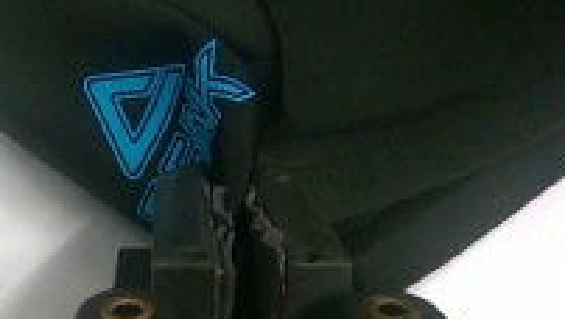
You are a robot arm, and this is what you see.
### What's the camera depth reading for the little blue logo at (163, 118)?
The little blue logo at (163, 118) sits about 0.113m away.

### What depth does the camera see pixel (275, 289) at?
Around 0.081m.

### Is pixel (479, 104) less than 0.4m away from where the picture was taken? Yes or no?
Yes

### What depth would a depth sensor at the camera report for pixel (437, 127)?
That's 0.151m.

### What is the Euclidean distance between pixel (247, 144) and the little blue logo at (163, 118)?
About 0.017m, straight-line.

### So how far is pixel (437, 127) from pixel (1, 244)?
Looks like 0.101m.

